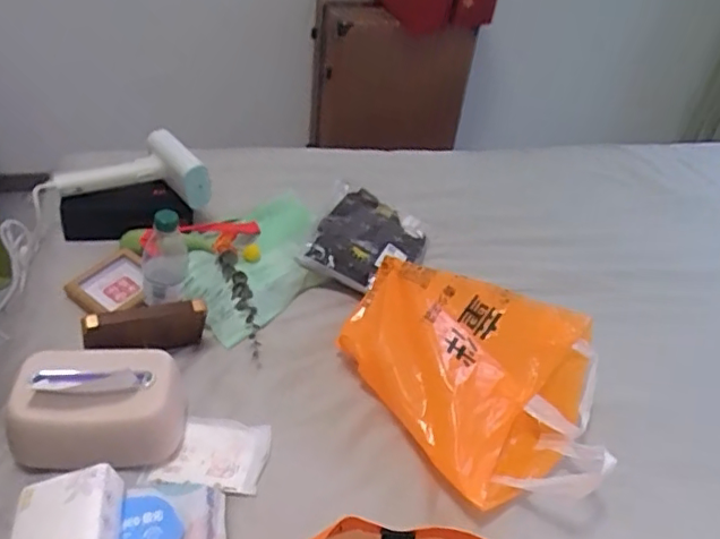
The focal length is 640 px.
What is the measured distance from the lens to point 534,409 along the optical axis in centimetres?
84.4

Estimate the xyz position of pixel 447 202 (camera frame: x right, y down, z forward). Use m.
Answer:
(0.186, -0.143, 1.346)

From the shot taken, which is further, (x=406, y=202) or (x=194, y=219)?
(x=406, y=202)

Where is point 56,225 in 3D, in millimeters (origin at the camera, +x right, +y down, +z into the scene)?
(-516, -74, 1078)

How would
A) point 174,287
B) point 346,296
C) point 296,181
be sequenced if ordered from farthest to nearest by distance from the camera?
point 296,181, point 346,296, point 174,287

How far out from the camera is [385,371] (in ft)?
2.745

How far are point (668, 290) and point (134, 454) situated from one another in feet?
2.904

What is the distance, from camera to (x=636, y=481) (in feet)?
2.756

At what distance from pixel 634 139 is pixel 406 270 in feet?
2.965

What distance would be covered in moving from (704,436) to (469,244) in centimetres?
47.7

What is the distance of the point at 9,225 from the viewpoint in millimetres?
1083

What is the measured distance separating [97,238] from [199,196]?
0.187 m

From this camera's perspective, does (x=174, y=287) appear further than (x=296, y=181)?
No

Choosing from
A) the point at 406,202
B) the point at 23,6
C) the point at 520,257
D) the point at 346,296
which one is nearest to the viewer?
the point at 346,296

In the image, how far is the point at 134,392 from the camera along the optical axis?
0.760 m

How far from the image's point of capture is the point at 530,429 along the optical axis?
2.765 feet

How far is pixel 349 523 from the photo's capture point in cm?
54.2

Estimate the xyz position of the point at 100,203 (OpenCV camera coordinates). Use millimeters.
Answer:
(-449, -115, 1099)

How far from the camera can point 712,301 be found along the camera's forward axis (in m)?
1.080

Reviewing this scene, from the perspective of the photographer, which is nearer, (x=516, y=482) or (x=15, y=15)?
(x=516, y=482)

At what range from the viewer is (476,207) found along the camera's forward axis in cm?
130.0

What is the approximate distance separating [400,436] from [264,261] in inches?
14.11

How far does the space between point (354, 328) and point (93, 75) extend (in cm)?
105.3
